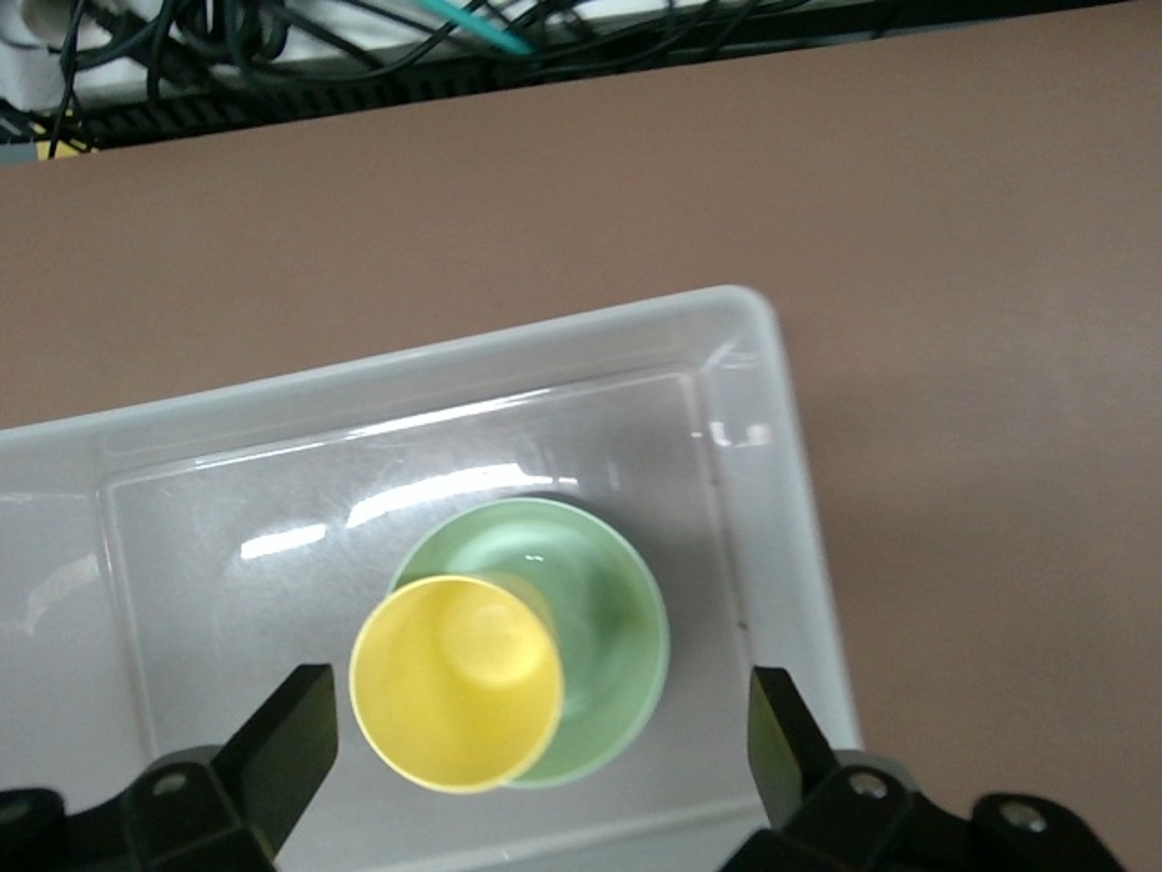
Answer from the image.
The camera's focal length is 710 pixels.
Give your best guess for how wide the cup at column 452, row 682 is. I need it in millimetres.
78 millimeters
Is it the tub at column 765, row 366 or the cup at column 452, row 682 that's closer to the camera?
the tub
